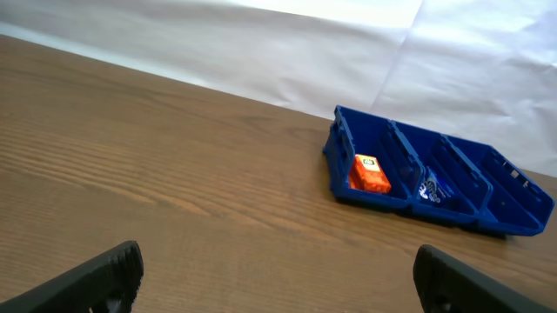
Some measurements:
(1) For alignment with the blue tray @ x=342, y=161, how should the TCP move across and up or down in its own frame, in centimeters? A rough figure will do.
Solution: Right 8cm and down 11cm
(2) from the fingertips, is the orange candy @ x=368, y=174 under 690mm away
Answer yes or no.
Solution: Yes
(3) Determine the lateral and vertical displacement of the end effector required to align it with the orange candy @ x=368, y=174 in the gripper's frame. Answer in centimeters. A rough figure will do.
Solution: Right 11cm and down 12cm
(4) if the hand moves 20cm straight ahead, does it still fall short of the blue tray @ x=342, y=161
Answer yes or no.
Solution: Yes
